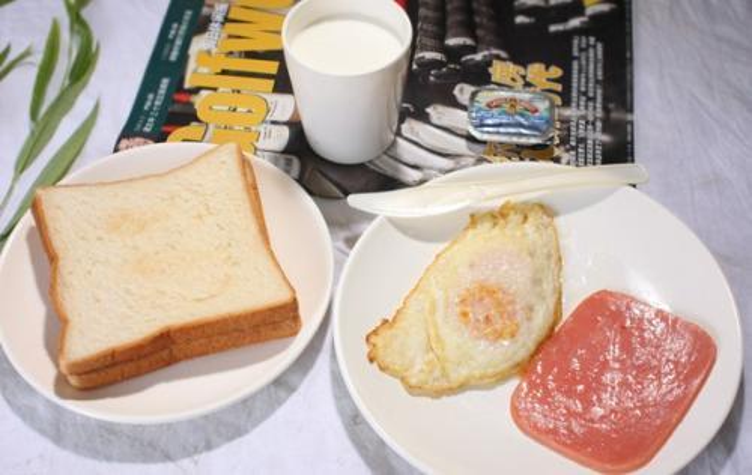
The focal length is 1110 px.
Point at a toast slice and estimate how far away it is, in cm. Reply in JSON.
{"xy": [160, 265], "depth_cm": 54.1}
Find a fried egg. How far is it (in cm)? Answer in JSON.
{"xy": [477, 305], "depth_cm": 52.4}
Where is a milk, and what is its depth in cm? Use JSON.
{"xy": [345, 45], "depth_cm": 58.7}
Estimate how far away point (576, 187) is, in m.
0.568
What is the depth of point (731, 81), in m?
0.666
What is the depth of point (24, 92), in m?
0.667
